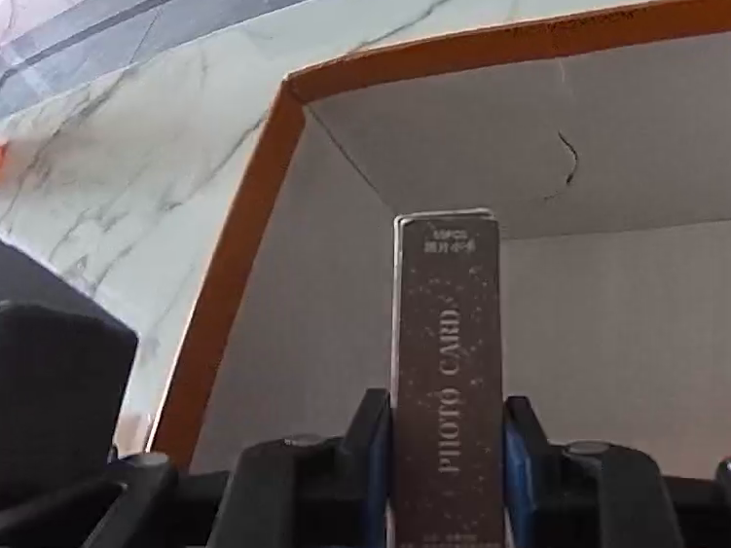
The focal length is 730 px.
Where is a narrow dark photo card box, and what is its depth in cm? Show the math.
Location: (448, 381)
Edge pixels: (391, 401), (503, 401)
Span in the image = 503 − 391 = 112 px
Real span ≈ 1.9 cm
Distance = focal length × real span ÷ span in the image = 730 × 1.9 ÷ 112 = 12.4 cm
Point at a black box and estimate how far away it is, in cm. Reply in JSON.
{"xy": [49, 381], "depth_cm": 12.1}
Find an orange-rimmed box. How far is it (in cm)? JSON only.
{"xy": [599, 35], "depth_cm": 21.4}
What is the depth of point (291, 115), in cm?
25.1
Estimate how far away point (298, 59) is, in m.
0.477
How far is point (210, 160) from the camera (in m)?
0.453
